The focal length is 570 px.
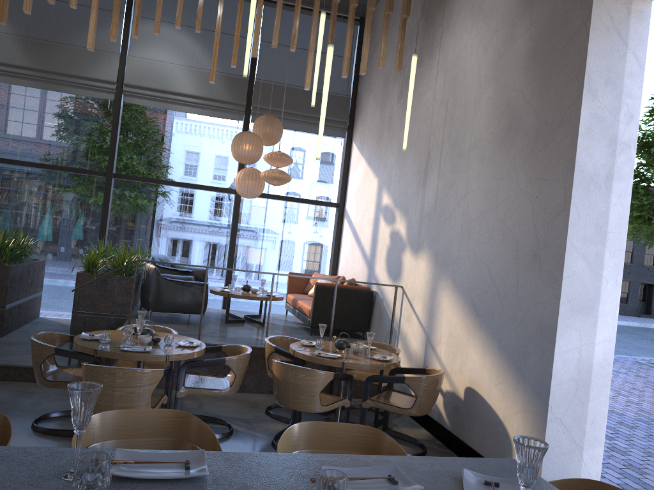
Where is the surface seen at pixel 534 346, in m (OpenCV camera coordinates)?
(1.56, 0.76, 4.25)

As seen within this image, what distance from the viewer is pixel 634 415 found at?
775 centimetres

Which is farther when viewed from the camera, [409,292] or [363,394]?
[409,292]

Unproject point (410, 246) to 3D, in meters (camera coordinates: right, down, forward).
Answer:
(1.01, 0.02, 6.82)

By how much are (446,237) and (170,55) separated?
233 inches

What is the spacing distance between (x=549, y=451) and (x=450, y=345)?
1.64 metres

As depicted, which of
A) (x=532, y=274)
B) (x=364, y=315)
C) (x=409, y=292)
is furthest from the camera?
(x=364, y=315)

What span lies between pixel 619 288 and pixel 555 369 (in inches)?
30.5

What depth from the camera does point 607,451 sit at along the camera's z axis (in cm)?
598

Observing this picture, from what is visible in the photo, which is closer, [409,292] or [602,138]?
[602,138]

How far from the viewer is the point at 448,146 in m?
6.13

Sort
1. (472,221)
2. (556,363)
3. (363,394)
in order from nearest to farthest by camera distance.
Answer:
(556,363) → (363,394) → (472,221)

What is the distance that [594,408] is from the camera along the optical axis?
162 inches

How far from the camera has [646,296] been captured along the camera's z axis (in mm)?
32490

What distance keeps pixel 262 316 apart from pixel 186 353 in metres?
4.49

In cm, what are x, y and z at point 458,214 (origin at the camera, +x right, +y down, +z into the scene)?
(132, -31, 571)

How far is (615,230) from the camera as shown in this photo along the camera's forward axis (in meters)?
4.13

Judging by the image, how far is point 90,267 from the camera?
24.1ft

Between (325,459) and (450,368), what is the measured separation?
13.2 ft

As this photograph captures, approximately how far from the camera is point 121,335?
5113 mm

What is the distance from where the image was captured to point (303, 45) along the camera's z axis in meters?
9.81

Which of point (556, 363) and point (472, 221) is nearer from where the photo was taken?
point (556, 363)

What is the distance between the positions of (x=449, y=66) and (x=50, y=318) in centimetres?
695
